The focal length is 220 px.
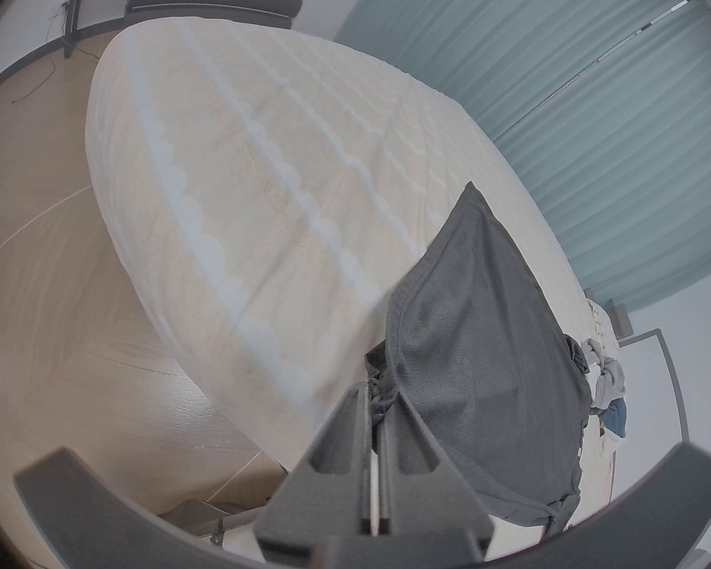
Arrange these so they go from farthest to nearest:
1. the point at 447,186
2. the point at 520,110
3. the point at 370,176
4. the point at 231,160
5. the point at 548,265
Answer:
the point at 520,110 > the point at 548,265 > the point at 447,186 > the point at 370,176 > the point at 231,160

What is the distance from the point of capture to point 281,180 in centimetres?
15.1

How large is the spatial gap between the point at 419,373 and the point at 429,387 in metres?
0.013

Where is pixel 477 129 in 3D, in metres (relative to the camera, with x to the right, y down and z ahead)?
(0.574, -0.739, 0.836)

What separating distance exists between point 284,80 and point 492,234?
13.42 inches

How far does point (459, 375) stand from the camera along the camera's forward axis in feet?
0.534

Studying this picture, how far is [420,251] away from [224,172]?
0.174 meters

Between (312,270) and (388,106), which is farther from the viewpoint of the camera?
(388,106)

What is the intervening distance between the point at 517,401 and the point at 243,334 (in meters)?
0.265

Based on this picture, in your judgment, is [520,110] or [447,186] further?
[520,110]

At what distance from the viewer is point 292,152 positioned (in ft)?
0.545

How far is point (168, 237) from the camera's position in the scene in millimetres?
108

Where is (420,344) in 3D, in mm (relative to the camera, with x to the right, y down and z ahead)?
(46, 43, 153)

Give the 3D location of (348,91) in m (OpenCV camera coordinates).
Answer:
(-0.016, -0.288, 0.268)

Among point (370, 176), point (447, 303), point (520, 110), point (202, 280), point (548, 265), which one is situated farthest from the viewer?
point (520, 110)

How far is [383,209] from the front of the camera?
0.654 feet

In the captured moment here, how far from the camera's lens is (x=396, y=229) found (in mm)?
199

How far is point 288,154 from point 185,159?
0.079 metres

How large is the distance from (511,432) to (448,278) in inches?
6.74

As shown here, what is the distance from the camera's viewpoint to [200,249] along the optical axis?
0.369 ft

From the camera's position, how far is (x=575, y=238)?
1.113 meters

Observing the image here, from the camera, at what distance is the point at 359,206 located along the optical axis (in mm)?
183
